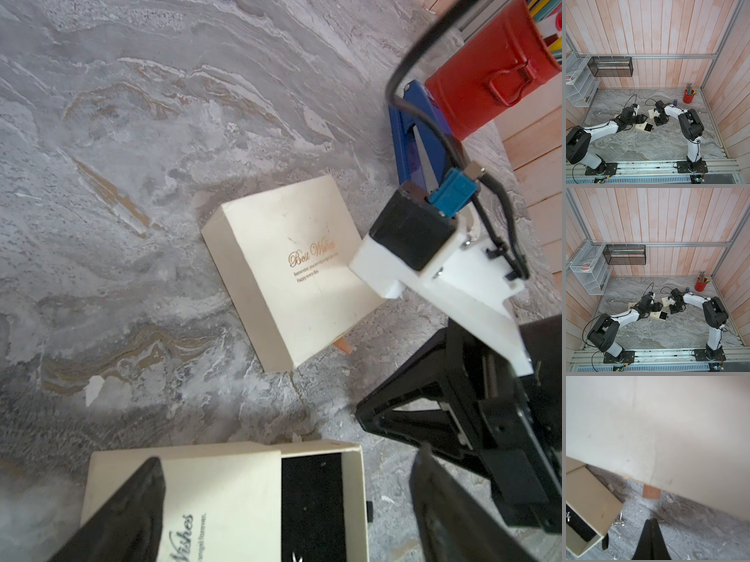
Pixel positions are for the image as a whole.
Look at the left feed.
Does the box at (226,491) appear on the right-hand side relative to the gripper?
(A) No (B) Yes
A
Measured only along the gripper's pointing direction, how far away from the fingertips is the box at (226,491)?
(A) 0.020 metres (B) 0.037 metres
A
